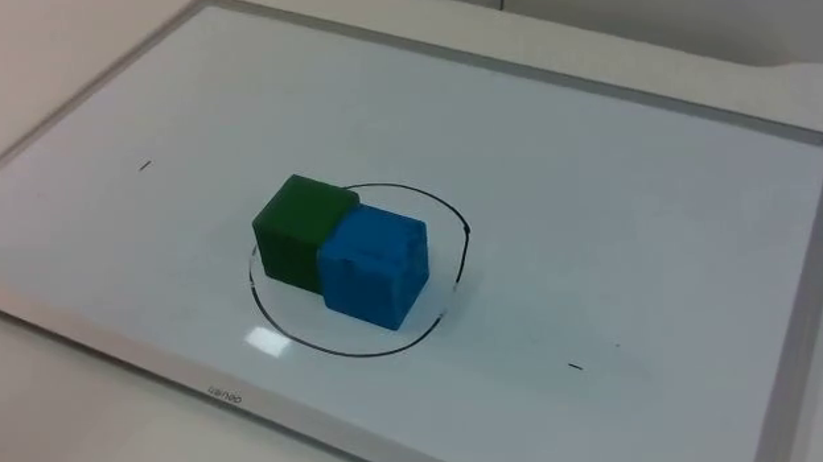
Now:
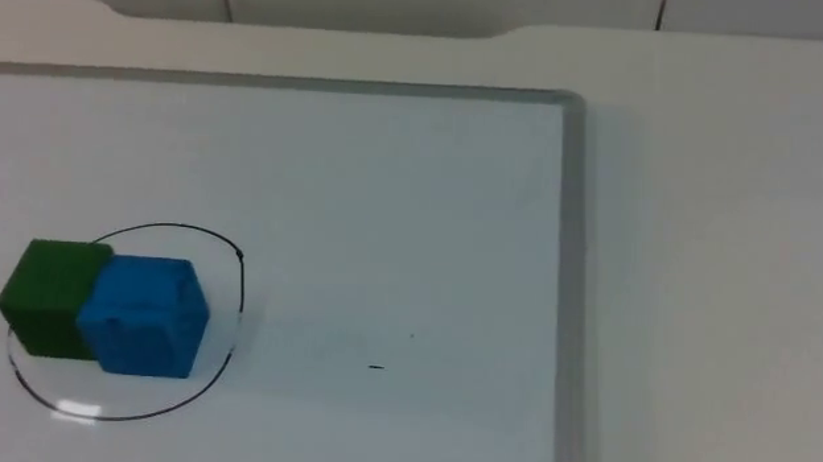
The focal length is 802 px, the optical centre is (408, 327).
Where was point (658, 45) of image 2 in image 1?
out of view
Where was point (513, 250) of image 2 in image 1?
[743, 285]
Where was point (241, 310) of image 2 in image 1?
[457, 281]
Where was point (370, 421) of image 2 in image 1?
[558, 416]
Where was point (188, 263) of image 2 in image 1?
[423, 225]
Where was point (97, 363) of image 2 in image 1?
[321, 298]
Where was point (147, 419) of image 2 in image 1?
[353, 358]
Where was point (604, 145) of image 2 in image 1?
out of view
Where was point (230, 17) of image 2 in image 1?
[501, 6]
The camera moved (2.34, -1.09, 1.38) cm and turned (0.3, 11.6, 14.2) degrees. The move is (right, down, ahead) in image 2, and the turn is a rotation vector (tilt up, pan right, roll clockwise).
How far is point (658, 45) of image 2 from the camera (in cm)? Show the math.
In image 1: out of view, so can't triangulate
Estimated depth ≈ 68.6 cm
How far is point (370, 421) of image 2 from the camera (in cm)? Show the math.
In image 1: (558, 416)
Lens distortion: small
Without the rotation = (558, 416) rotated by (-0.3, -11.6, -14.2) degrees = (413, 400)
Shift in x = 413 − 370 = 43 px
Pixels from centre = 413 − 408 = 5 px
Depth = (focal length × move right − pixels from centre × move ahead) ÷ shift = (802 × 2.34 − 5 × 1.38) ÷ 43 = (1876.68 − 6.9) ÷ 43 = 1869.78 ÷ 43 = 43.5 cm
